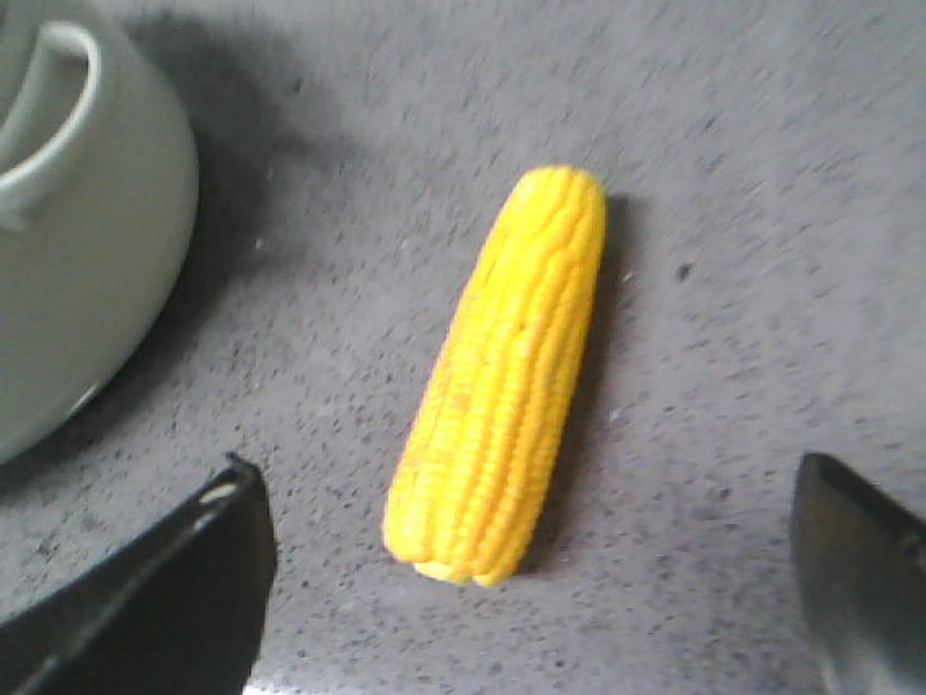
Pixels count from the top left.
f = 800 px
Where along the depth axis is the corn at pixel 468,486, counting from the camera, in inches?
10.0
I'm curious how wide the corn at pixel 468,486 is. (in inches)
1.9
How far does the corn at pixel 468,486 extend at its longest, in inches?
6.1
